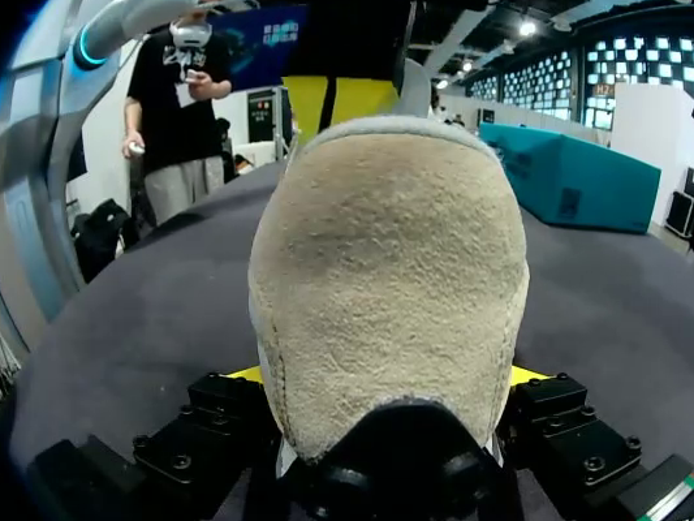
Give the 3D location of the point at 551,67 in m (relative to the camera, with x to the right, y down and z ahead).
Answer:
(4.497, -4.616, 3.818)

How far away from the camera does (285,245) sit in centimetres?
5.9

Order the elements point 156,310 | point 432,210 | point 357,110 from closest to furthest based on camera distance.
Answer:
point 432,210 < point 357,110 < point 156,310

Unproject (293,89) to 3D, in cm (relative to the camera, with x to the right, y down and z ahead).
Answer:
(-2.3, -6.4, 8.8)

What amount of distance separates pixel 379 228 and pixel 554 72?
7389 mm

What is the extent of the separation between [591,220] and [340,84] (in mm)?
455

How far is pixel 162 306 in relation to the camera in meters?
0.207

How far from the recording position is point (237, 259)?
0.905ft

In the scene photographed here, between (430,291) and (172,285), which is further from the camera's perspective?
(172,285)

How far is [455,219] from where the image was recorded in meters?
0.050

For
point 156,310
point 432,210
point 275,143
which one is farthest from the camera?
point 275,143

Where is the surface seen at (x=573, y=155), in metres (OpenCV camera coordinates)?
(0.314, -0.154, 0.269)

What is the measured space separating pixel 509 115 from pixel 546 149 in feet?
19.405

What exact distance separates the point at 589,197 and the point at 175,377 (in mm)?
535

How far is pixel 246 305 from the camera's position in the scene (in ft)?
0.680

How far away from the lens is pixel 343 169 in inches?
2.10

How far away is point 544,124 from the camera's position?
12.891 ft

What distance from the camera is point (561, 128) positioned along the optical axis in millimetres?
3781

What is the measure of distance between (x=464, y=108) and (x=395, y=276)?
21.594ft

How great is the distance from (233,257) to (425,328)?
0.888ft

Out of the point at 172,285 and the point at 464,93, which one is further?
the point at 464,93

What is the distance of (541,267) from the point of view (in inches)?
9.01

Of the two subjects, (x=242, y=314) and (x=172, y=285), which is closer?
(x=242, y=314)
